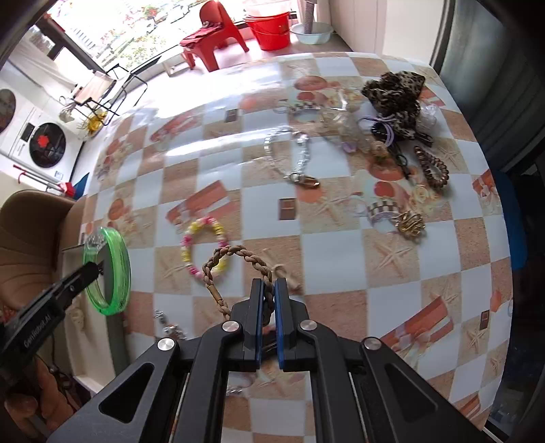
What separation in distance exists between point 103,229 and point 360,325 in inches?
10.06

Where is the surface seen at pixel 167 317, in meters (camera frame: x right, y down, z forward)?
(-0.129, 0.110, 0.235)

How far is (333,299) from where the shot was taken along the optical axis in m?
0.199

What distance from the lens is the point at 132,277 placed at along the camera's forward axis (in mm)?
263

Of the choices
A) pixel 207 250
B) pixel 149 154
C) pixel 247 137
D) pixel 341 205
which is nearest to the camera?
pixel 341 205

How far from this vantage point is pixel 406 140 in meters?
0.214

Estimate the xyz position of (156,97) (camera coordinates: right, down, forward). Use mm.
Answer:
(-247, -301, 347)

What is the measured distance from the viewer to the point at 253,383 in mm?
193

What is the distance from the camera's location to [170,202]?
273 millimetres

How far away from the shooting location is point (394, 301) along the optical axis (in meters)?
0.183

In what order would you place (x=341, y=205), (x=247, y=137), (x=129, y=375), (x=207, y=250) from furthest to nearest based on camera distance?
1. (x=247, y=137)
2. (x=207, y=250)
3. (x=341, y=205)
4. (x=129, y=375)

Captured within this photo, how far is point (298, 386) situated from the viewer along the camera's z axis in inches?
7.19

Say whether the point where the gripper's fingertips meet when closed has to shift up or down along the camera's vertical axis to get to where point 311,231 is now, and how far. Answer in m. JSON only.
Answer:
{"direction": "up", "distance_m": 0.038}

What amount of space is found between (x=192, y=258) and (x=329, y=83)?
32.4 centimetres

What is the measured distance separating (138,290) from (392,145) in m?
0.399

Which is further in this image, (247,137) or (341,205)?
(247,137)

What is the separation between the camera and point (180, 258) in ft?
0.817

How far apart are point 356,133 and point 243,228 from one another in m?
0.179

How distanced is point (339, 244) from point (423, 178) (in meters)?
0.143

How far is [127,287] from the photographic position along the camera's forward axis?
4.92 inches

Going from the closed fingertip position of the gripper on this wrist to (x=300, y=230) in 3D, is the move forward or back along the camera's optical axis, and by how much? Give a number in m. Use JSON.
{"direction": "forward", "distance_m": 0.094}

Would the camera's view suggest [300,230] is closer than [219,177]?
Yes

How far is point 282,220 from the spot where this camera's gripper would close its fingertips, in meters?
0.114

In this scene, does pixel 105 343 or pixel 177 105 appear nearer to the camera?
pixel 105 343

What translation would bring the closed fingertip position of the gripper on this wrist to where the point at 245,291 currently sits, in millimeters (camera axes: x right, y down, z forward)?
(-24, 28, 92)

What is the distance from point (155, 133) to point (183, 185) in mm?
155

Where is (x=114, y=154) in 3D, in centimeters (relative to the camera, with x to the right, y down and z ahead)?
(-33.2, -17.0, 34.4)
